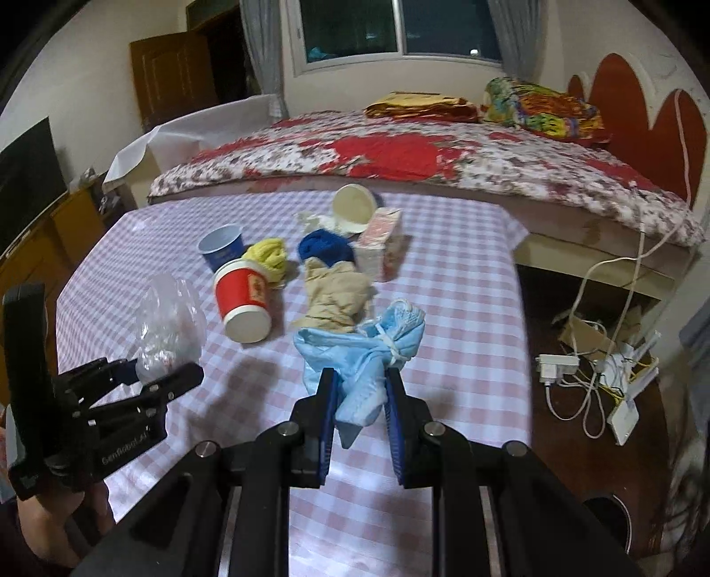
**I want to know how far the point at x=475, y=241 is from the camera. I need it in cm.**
38 cm.

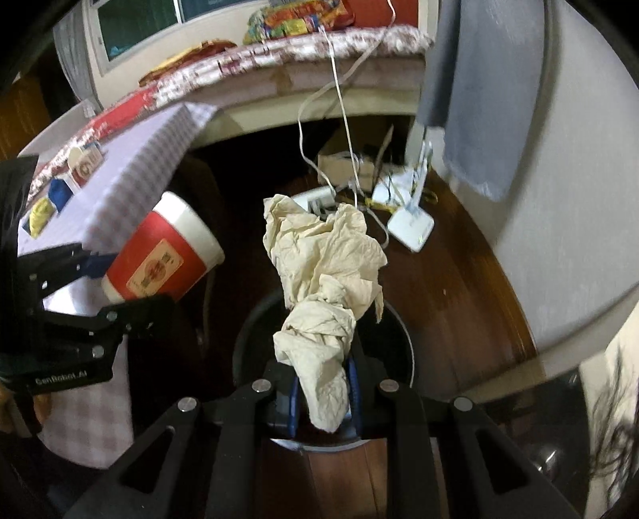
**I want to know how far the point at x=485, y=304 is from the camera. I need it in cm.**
56 cm.

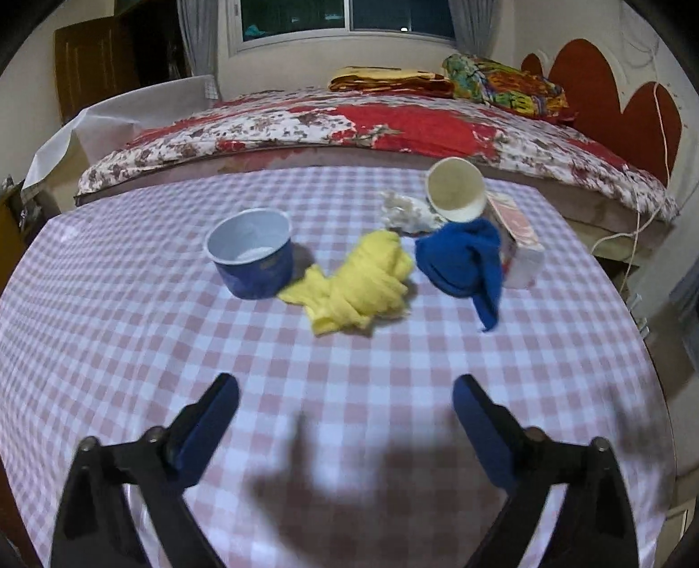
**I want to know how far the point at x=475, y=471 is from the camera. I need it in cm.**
13 cm.

